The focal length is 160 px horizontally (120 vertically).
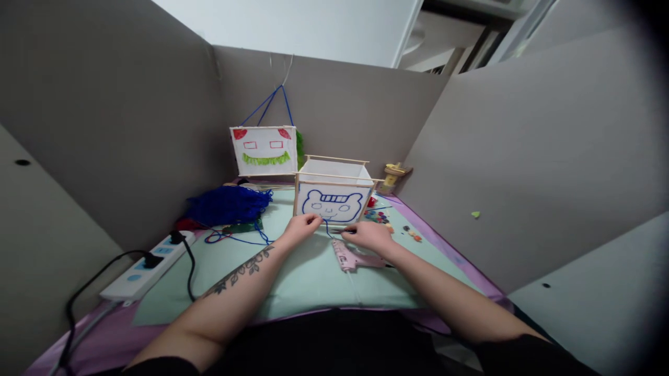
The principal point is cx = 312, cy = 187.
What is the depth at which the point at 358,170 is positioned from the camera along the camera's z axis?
594mm

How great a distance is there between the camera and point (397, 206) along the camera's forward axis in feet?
2.271

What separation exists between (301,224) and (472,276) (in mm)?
453

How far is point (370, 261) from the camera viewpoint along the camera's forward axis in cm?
38.9

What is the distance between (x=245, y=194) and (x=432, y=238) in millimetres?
612

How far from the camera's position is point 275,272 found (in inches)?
12.50

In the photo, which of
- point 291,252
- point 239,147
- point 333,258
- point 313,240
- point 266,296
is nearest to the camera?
point 266,296

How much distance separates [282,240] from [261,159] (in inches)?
13.26

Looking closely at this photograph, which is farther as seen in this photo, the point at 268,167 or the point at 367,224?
the point at 268,167

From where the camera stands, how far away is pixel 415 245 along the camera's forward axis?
48.6cm

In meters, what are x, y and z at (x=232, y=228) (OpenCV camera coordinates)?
(-0.221, 0.148, 0.451)

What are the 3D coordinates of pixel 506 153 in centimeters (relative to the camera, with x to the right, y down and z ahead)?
(58.6, -14.2, 49.9)

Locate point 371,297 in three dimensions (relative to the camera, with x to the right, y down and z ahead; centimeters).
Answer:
(11.5, 28.7, 32.4)

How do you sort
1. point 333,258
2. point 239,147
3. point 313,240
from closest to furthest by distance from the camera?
point 333,258 → point 313,240 → point 239,147

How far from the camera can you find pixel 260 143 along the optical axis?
50.7cm

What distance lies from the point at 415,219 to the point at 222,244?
2.085ft

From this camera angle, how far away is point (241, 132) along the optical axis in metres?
0.490

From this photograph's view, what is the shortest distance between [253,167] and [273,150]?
0.324 feet

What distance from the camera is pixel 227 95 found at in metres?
0.570

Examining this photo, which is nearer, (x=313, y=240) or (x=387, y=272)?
(x=387, y=272)

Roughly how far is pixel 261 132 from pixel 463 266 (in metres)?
0.739

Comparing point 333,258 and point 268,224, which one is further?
point 268,224

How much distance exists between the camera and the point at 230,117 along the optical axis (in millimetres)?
604
